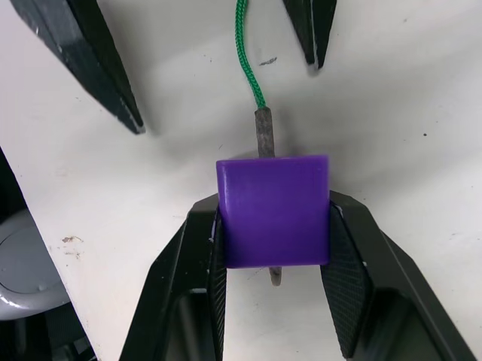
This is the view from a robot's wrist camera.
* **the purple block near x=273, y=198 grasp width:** 2.8 centimeters
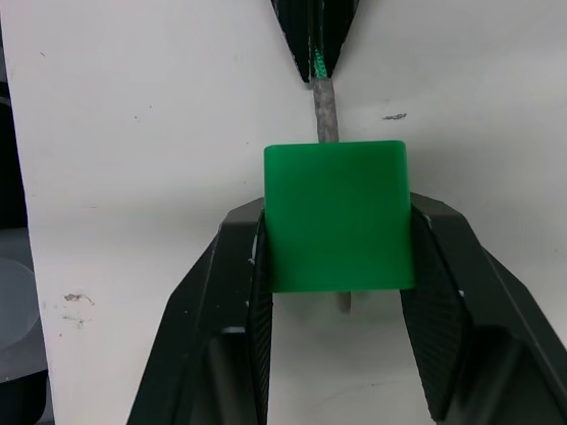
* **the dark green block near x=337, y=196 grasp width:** 2.8 centimeters
